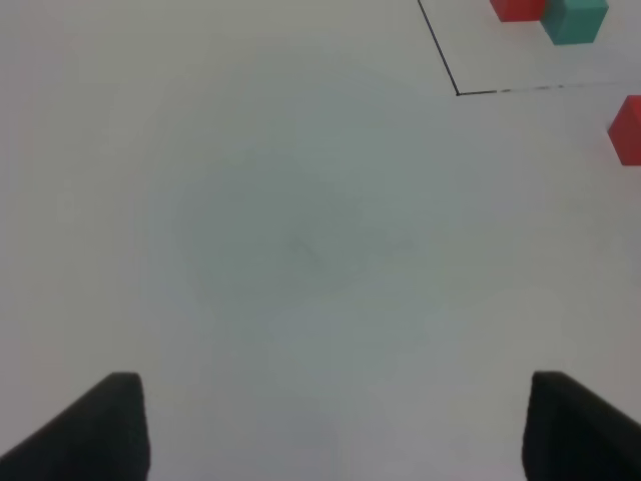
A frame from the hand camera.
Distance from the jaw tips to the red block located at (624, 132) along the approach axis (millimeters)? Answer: 368 mm from the fingertips.
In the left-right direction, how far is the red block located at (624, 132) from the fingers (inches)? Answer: Best guess: 9.0 in right.
